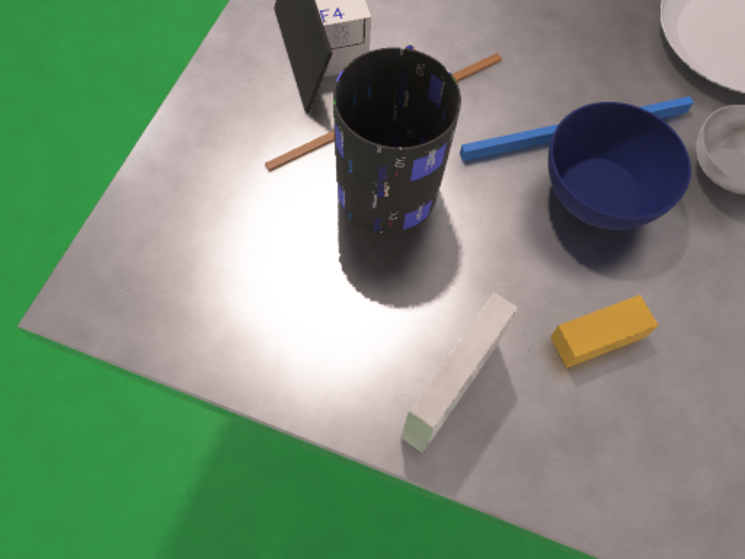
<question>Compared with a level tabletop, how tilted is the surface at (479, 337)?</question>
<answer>~0°</answer>
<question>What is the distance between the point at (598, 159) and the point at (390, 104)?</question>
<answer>~20.6 centimetres</answer>
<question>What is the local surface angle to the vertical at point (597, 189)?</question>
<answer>~90°</answer>
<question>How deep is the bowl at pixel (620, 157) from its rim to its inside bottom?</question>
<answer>~5.1 centimetres</answer>
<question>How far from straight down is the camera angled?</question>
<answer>~26°</answer>
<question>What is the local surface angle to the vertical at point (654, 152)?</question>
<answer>~24°</answer>
